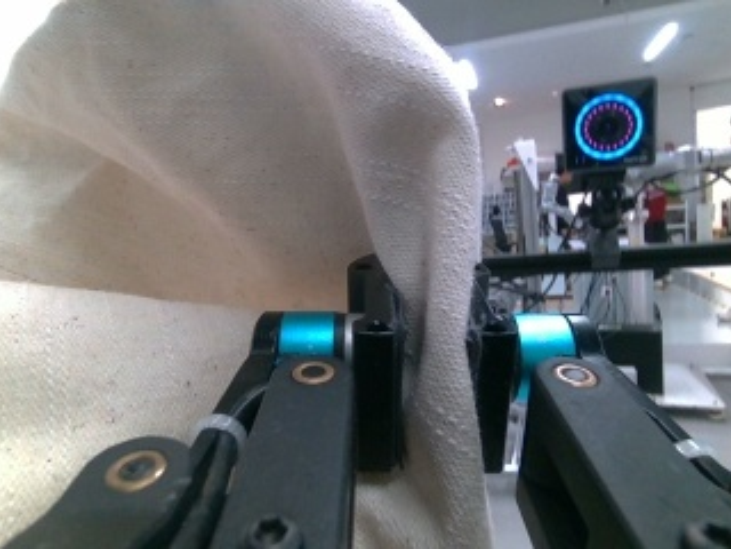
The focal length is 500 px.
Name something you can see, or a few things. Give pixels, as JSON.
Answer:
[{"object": "fabric", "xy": [167, 229]}]

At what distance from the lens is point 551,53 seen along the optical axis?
480.6 centimetres

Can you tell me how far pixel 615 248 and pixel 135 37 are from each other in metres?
0.881

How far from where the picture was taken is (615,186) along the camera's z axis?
79.5 centimetres

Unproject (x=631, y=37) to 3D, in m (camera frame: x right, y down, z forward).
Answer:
(2.500, -2.222, 4.607)

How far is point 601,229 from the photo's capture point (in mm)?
855

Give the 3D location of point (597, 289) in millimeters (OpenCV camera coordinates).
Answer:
(1485, 95, 3163)

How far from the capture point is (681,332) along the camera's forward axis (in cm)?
400.9

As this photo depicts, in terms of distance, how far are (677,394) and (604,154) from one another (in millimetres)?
2827

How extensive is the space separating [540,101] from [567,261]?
15.347 feet

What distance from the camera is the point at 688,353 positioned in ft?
11.984

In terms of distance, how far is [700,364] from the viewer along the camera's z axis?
346.6 cm

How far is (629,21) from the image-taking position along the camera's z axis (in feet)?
14.914

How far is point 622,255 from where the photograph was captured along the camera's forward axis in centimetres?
87.3
